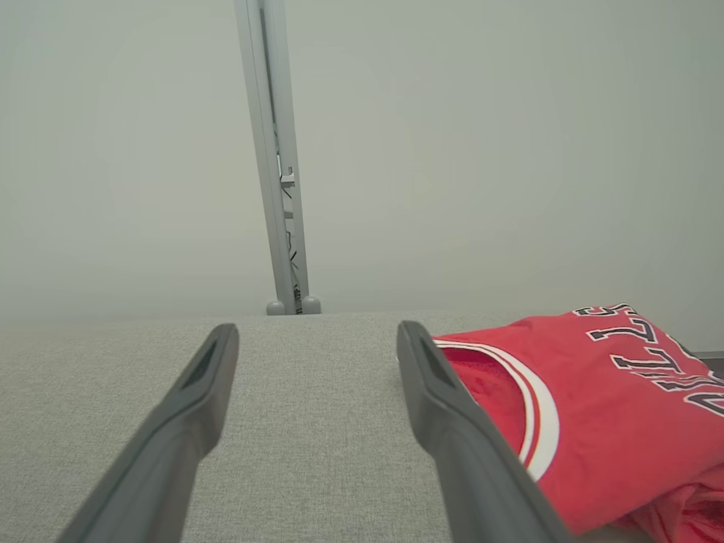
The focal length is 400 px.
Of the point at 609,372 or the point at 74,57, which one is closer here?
the point at 609,372

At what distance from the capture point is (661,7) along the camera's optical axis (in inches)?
25.60

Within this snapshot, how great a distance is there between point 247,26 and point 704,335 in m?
1.070

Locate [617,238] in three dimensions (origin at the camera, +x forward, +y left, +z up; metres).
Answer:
(0.795, -0.471, 0.061)

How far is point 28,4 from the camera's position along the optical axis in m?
0.580

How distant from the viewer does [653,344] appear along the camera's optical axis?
1.087ft

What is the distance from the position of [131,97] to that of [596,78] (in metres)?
0.765

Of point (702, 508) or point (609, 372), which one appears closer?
point (702, 508)

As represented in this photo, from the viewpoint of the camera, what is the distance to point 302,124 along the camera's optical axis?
695mm

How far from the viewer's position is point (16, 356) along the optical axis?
0.416 metres

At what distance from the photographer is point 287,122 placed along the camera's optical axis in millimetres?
692

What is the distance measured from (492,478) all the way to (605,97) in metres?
0.799

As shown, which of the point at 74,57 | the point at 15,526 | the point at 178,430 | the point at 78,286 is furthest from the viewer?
the point at 78,286

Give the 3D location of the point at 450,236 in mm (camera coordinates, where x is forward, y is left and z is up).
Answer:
(782, -163, 67)

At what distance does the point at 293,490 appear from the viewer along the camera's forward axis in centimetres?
25.7

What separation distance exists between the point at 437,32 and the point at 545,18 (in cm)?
16.3

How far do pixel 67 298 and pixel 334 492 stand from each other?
79.6cm

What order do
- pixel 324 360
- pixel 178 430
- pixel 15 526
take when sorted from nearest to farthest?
pixel 178 430 → pixel 15 526 → pixel 324 360

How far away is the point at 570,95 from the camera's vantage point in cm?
69.8

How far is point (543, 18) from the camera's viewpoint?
654mm

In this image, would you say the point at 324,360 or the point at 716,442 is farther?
the point at 324,360

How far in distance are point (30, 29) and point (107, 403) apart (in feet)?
2.171

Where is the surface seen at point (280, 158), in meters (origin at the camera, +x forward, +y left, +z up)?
(0.714, 0.150, 0.205)
